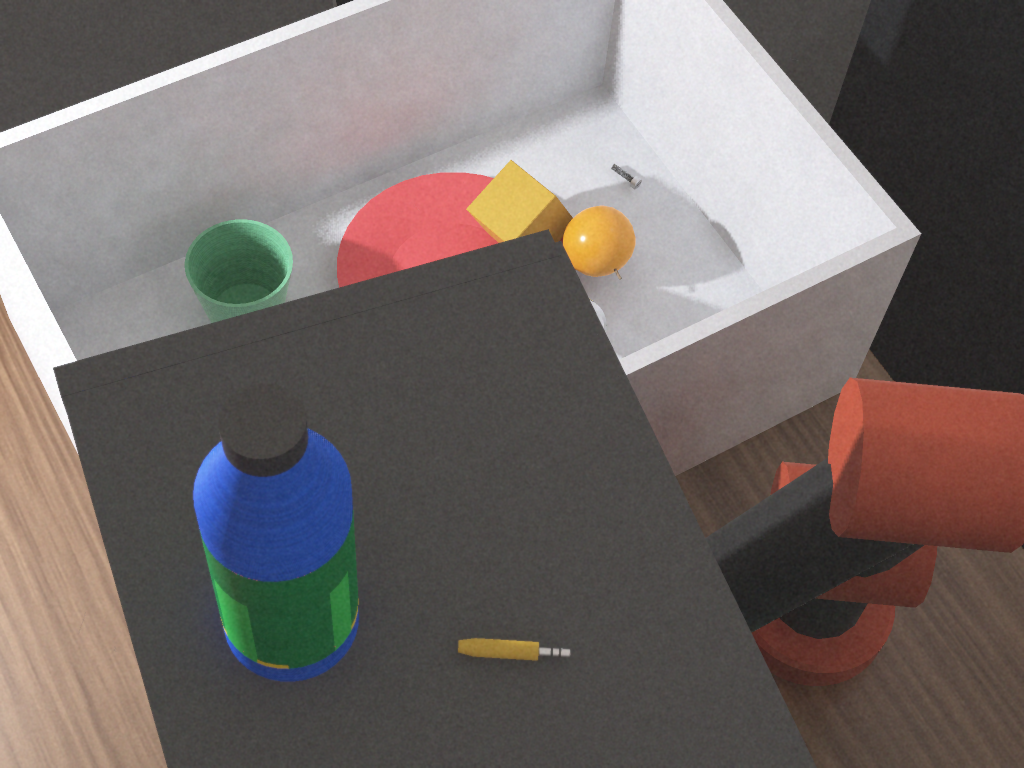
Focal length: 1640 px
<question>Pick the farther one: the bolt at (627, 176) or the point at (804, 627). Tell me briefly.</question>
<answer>The bolt at (627, 176) is deeper.</answer>
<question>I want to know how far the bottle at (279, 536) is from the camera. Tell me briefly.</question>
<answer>Roughly 0.58 m.</answer>
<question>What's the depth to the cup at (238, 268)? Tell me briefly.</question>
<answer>It's about 1.40 m away.</answer>
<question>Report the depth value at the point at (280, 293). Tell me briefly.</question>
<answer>Somewhere near 1.34 m.</answer>
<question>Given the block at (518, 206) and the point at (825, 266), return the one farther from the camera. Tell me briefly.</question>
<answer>The more distant is the block at (518, 206).</answer>
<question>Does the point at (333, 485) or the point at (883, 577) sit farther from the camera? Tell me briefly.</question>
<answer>The more distant is the point at (883, 577).</answer>
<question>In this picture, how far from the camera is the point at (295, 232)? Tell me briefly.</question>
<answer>Close to 1.45 m.</answer>
